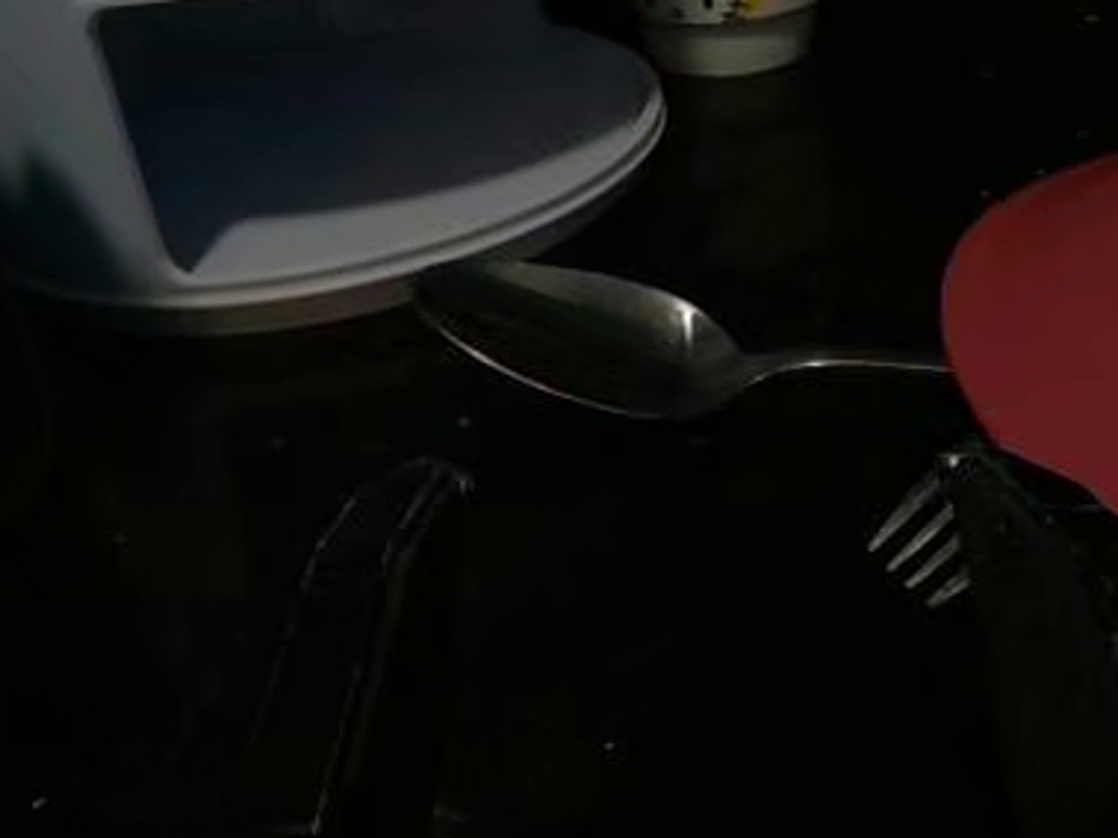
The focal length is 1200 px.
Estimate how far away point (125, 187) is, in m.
0.31
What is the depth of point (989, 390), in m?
0.22
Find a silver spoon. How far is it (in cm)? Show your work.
Location: (612, 343)
Opposite edges: (659, 418), (687, 306)
Apparent span = sqrt((687 - 659)^2 + (418 - 306)^2) = 115 px
Real span ≈ 2.3 cm
Depth = focal length * real span / apparent span = 1200 * 2.3 / 115 = 24.0 cm
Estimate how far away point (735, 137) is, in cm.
41.7
